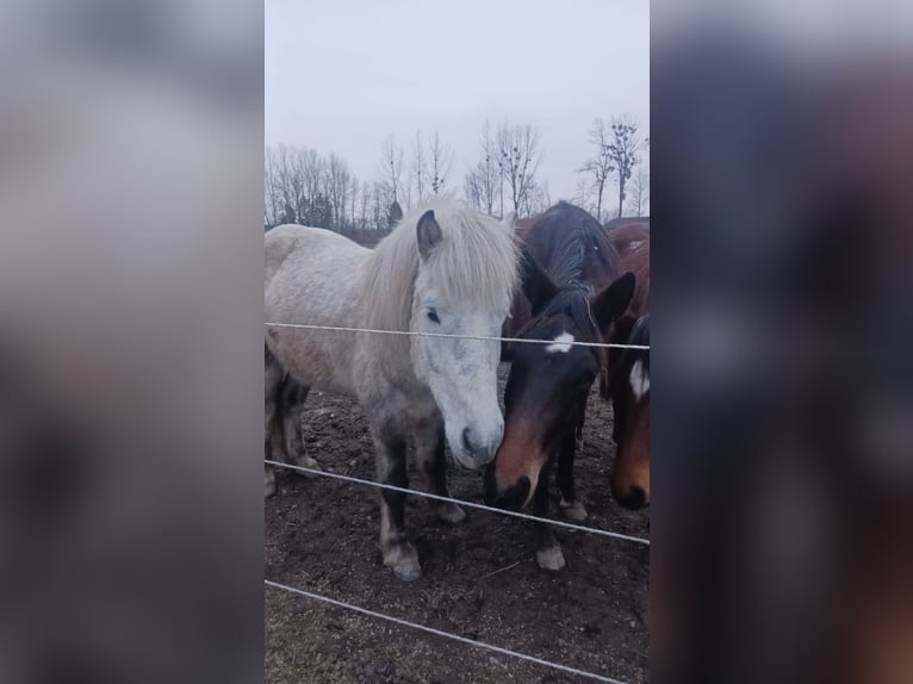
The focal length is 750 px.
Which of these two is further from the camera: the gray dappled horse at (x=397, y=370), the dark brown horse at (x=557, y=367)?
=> the gray dappled horse
